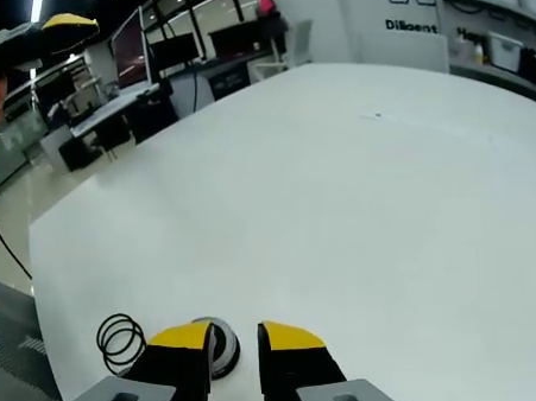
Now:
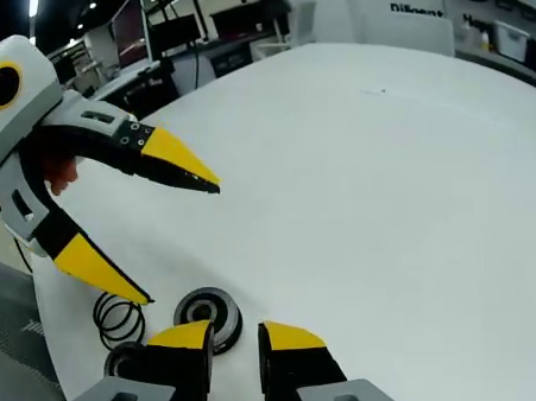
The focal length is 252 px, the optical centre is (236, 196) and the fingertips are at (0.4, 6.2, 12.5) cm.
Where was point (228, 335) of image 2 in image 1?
[227, 361]
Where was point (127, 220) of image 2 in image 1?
[126, 239]
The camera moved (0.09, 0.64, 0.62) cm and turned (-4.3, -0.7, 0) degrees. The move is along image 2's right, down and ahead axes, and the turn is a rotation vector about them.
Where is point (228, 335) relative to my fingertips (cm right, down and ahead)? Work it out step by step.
Same point in image 1: (227, 361)
Lens distortion: too large to triangulate
Depth ≈ 13.2 cm
Right of the camera ≈ -0.5 cm
Down from the camera ≈ 8.2 cm
From the fingertips = (right, down, depth) - fingertips = (-0.5, 8.2, 13.2) - (0.4, 6.2, 12.5) = (-0.9, 2.0, 0.7) cm
Between the fingers? no
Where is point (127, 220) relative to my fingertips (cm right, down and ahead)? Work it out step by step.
Same point in image 1: (126, 239)
Lens distortion: small
With the camera's turn undone = (126, 239) rotated by (4.3, 0.7, 0) degrees = (131, 220)
Shift in x = 131 - 127 = 4 px, too small to triangulate
Depth ≈ 27.2 cm
Right of the camera ≈ -12.6 cm
Down from the camera ≈ 2.7 cm
From the fingertips = (right, down, depth) - fingertips = (-12.6, 2.7, 27.2) - (0.4, 6.2, 12.5) = (-13.0, -3.5, 14.7) cm
Between the fingers? no
